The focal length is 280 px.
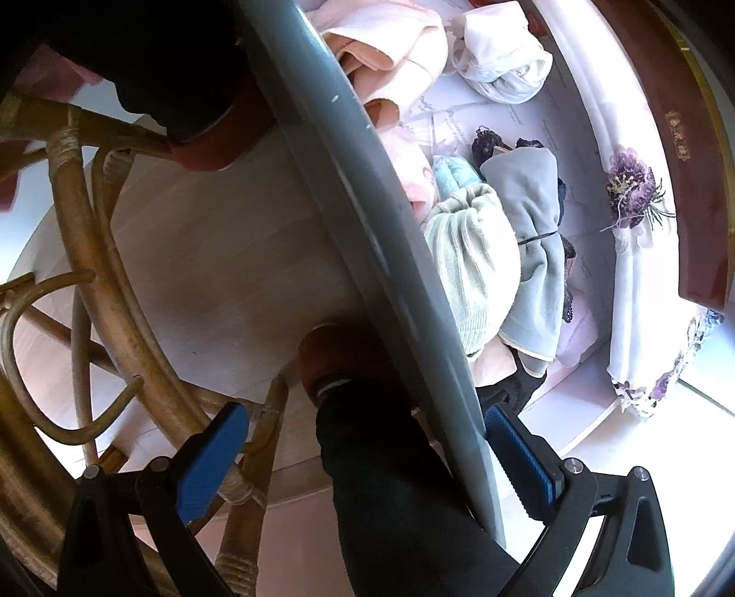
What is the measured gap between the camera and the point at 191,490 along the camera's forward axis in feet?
0.18

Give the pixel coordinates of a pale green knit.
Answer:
[473, 271]

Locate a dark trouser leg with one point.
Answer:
(391, 482)

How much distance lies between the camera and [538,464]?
0.06 metres

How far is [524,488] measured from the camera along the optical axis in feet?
0.22

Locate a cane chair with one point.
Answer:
(115, 294)
